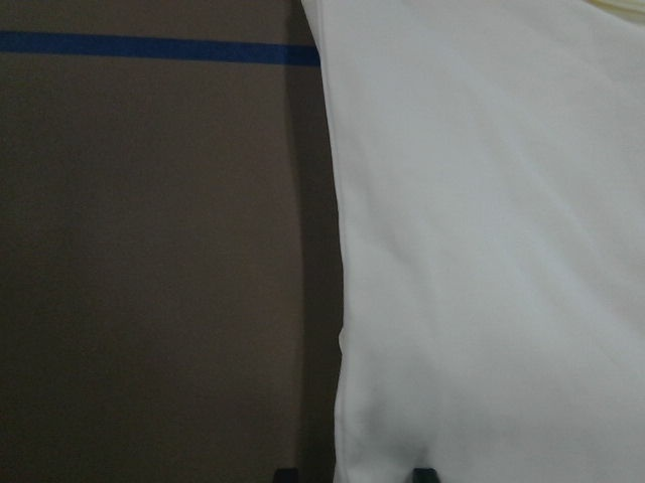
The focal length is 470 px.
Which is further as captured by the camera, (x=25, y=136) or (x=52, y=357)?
(x=25, y=136)

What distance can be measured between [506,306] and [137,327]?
136mm

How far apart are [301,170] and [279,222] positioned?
2.4 centimetres

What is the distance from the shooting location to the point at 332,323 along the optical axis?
0.570 ft

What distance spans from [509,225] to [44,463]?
7.34 inches

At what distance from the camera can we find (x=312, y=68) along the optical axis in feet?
0.666

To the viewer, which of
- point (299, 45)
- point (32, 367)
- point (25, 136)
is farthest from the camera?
point (299, 45)

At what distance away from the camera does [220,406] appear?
16.2 centimetres

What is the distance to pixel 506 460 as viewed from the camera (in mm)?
163

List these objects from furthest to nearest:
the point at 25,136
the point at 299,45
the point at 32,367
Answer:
the point at 299,45
the point at 25,136
the point at 32,367

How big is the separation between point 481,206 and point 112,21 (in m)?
0.173

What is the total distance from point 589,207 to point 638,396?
0.240ft

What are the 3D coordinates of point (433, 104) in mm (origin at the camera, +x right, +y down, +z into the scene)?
(47, -59, 198)

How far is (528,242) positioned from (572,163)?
40 mm

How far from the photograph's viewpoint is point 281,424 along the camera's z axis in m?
0.163

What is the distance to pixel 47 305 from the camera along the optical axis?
16.6 centimetres

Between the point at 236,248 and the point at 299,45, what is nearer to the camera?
the point at 236,248

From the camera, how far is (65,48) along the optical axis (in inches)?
7.64

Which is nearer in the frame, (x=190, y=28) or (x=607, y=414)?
(x=607, y=414)

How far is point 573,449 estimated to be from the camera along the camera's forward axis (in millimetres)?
166

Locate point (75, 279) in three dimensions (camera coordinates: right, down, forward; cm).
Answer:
(-9.0, 1.3, 17.0)

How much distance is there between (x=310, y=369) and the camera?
16.8 centimetres

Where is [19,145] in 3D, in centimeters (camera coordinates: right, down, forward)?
(-11.7, -3.8, 18.1)
